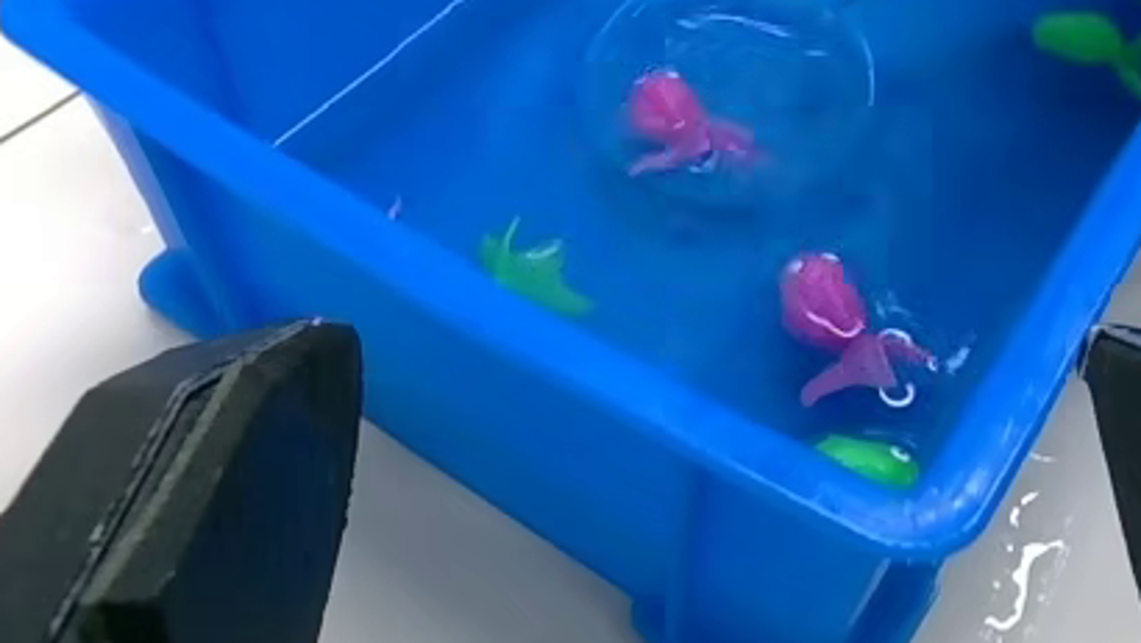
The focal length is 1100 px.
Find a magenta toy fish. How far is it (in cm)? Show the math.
Position in the image: (669, 112)
Edge pixels: (633, 122), (738, 122)
Apparent span = 738 - 633 = 105 px
Physical span ≈ 2.7 cm
Depth = focal length * physical span / apparent span = 1100 * 2.7 / 105 = 28.3 cm
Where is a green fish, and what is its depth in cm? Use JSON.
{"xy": [532, 271], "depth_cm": 25.5}
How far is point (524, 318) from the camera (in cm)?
15.6
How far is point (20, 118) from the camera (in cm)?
30.1
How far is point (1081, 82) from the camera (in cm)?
29.7
